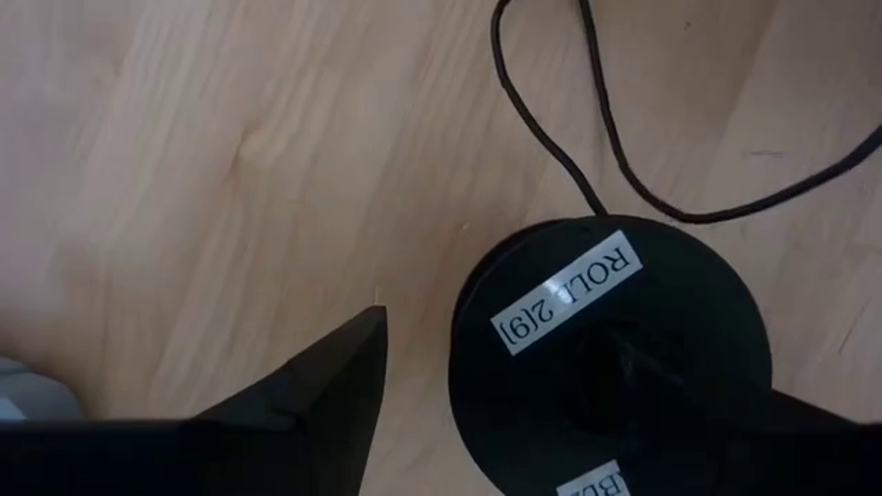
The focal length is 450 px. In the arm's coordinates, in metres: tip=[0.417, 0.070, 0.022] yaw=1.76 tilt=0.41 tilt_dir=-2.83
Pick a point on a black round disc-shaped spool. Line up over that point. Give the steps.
Black round disc-shaped spool: at (605, 343)
Where the gripper would land: (485, 330)
Error right in the picture: about 0.024 m
Error up in the picture: about -0.001 m
Picture right, in the arm's axes = (cos(yaw), sin(yaw)) = (cos(1.76), sin(1.76)) = (-0.188, 0.982)
Picture up, in the arm's axes = (-sin(yaw), cos(yaw)) = (-0.982, -0.188)
Move = error right * picture right + error up * picture up = 0.024 * (-0.188, 0.982) + (-0.001) * (-0.982, -0.188) = (-0.004, 0.024) m
Goal = tip + move = (0.417, 0.070) + (-0.004, 0.024) = (0.413, 0.094) m
Length of the move = sqrt((-0.004)^2 + 0.024^2) = 0.024 m
Lined up to begin with (within 0.02 m)? 0.024 >= 0.02, so no
